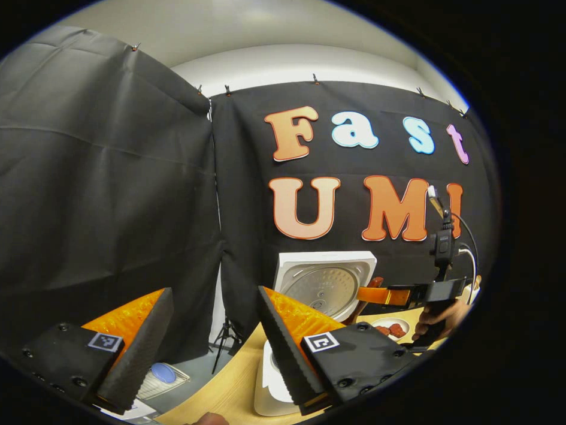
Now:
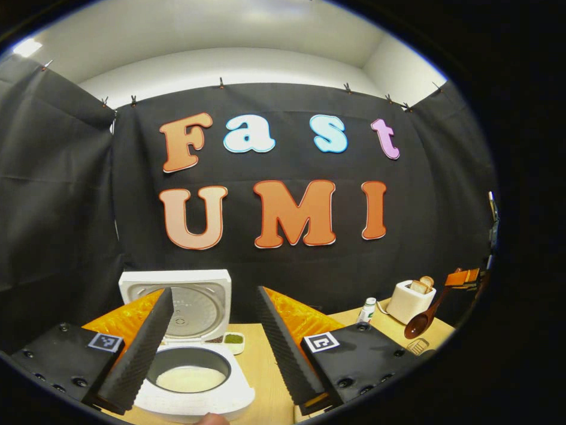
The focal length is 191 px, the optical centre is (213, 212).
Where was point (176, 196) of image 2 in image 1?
[287, 185]
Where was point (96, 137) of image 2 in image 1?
[198, 122]
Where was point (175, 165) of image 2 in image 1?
[286, 155]
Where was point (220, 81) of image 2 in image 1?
[314, 77]
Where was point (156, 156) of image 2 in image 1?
[262, 145]
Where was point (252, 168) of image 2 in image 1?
[359, 162]
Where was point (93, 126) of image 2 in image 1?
[193, 111]
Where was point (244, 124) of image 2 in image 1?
[348, 120]
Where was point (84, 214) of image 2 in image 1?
[192, 197]
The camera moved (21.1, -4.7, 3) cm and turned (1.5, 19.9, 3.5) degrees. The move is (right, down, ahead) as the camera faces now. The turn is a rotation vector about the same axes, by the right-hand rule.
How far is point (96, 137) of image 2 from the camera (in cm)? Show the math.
Match in image 1: (198, 122)
Lens distortion: too large to triangulate
Estimated depth ≈ 85.3 cm
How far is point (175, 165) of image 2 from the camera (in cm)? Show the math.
Match in image 1: (286, 155)
Lens distortion: too large to triangulate
Estimated depth ≈ 89.3 cm
